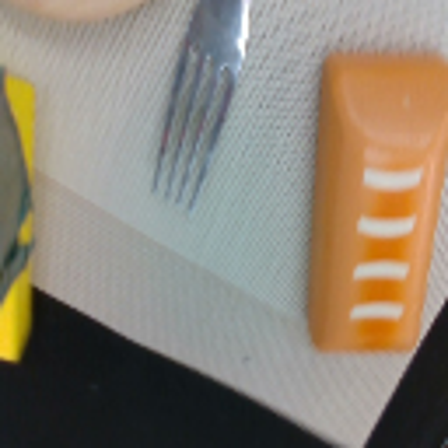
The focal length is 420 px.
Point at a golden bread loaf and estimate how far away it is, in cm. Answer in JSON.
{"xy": [379, 201], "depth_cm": 16.3}
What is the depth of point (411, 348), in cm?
19.0
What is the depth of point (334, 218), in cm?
17.1
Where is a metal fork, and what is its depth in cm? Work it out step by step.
Location: (197, 103)
Edges: (173, 94), (224, 106)
Span in the image = sqrt((224 - 173)^2 + (106 - 94)^2) = 52 px
Actual span: about 2.1 cm
Distance from the camera = focal length * actual span / span in the image = 420 * 2.1 / 52 = 17.0 cm
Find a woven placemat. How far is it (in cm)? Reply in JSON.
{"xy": [176, 264], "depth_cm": 19.9}
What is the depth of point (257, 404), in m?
0.23
